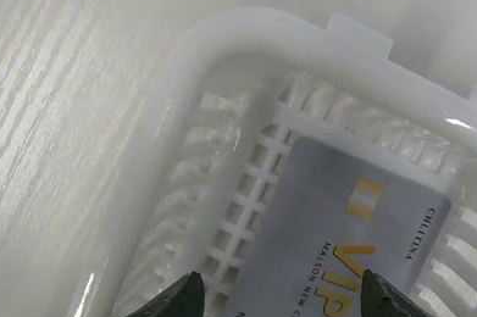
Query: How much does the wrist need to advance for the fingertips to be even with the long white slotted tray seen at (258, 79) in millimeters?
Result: Something like 41 mm.
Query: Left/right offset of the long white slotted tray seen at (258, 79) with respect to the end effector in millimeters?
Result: I'd say 7 mm to the left.
